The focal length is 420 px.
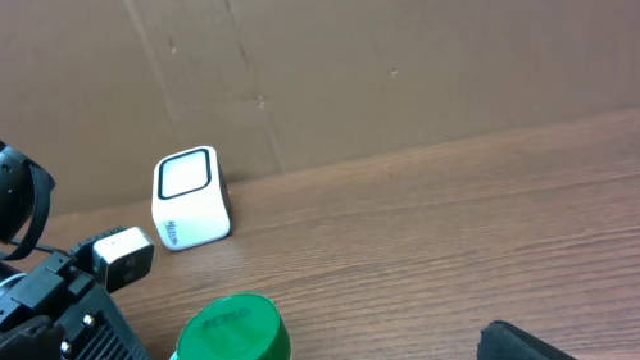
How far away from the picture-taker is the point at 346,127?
62.0 centimetres

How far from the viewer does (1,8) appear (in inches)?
22.69

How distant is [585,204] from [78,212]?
0.765 meters

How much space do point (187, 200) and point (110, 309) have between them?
24.7cm

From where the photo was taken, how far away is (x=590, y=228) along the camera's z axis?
1.258 feet

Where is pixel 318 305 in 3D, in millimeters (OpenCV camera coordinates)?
(-2, 112, 369)

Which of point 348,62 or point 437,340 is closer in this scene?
point 437,340

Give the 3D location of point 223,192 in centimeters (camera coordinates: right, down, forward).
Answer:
(-12.5, 1.6, 52.7)

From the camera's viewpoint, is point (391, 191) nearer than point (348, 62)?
Yes

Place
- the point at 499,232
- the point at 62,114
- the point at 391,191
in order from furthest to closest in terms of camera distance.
the point at 62,114, the point at 391,191, the point at 499,232

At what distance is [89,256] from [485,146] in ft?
1.607

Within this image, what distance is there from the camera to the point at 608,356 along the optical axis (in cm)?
27.3

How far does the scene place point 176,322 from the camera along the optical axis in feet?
1.284

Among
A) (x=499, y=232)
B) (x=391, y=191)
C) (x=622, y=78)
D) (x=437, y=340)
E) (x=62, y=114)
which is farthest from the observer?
(x=62, y=114)

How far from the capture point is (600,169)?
0.462 meters

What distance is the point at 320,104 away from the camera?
1.990ft

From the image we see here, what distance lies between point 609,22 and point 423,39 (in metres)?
0.215

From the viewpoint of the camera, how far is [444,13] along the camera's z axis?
0.540 m

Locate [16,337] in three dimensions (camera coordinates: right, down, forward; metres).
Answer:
(-0.059, 0.030, 0.074)

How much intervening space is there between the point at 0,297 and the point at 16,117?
0.579m

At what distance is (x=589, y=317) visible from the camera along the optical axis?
302mm

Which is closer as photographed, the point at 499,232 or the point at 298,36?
the point at 499,232

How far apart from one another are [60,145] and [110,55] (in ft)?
0.659
